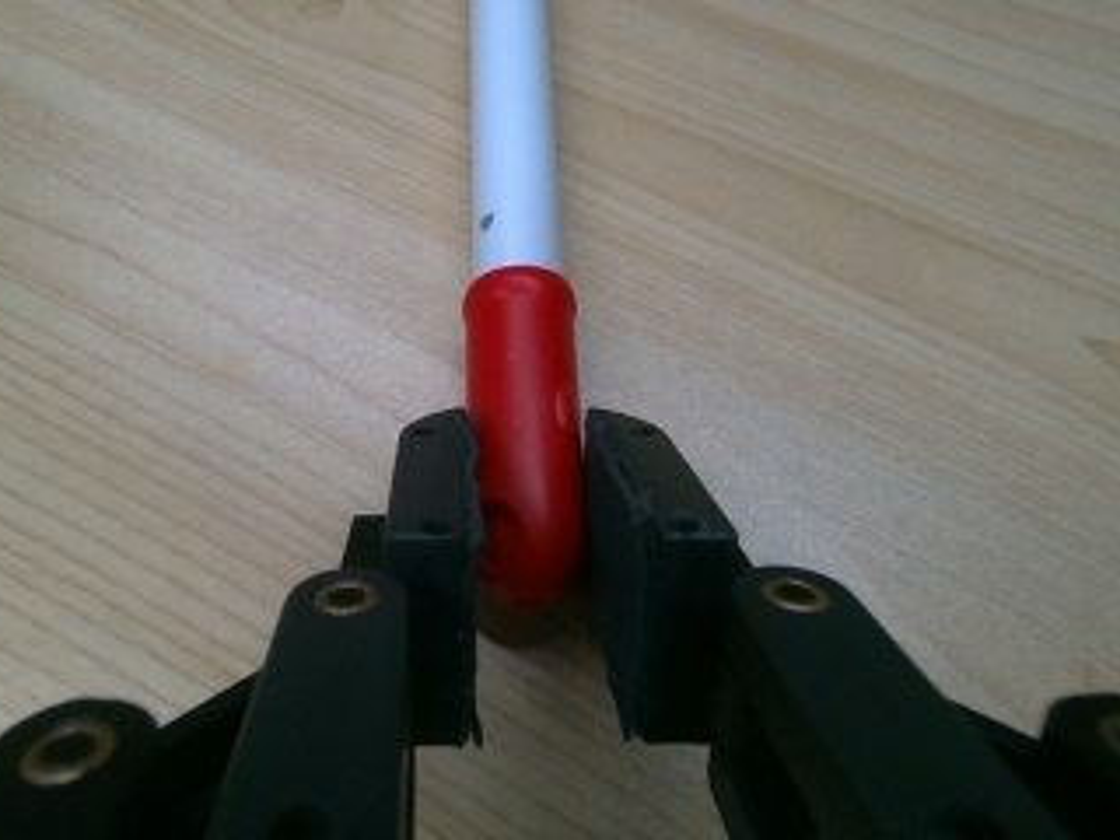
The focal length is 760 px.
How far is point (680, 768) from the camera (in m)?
0.099
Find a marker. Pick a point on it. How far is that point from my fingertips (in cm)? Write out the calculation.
Where the fingertips would meet: at (523, 478), depth ≈ 11.2 cm
Marker: at (519, 299), depth ≈ 9.8 cm
Ahead = object depth − fingertip depth = 9.8 − 11.2 = -1.4 cm
Right of the fingertips ≈ -0.2 cm
Down from the fingertips ≈ -2.4 cm
Straight-line distance = √(ahead² + right² + down²) = √((-1.4)² + (-0.2)² + (-2.4)²) = 2.8 cm
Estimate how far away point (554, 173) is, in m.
0.118
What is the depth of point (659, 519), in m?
0.072
